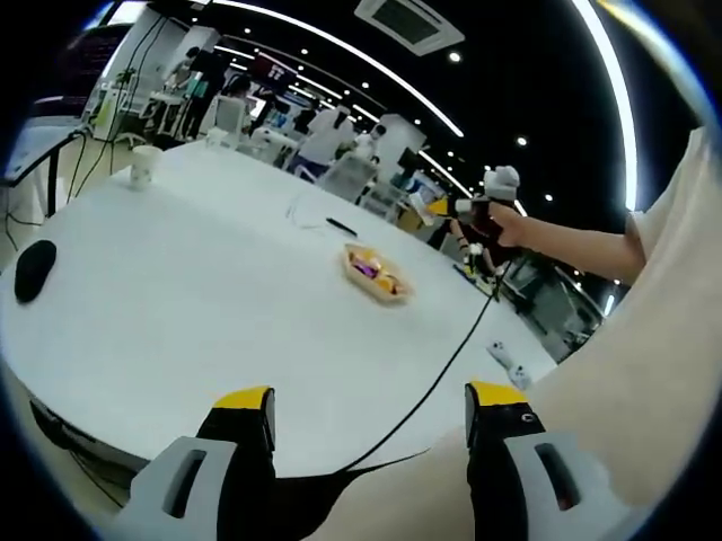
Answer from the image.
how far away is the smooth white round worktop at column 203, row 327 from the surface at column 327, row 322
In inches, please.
Around 8 inches.

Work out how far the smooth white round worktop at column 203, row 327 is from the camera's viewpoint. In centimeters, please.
23 centimeters, roughly.

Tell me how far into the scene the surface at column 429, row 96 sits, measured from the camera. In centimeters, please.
Maybe 321 centimeters.

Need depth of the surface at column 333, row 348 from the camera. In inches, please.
Approximately 13 inches.

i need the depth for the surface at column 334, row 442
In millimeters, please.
Looks like 213 millimeters.

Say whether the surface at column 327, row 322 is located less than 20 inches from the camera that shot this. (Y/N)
Y

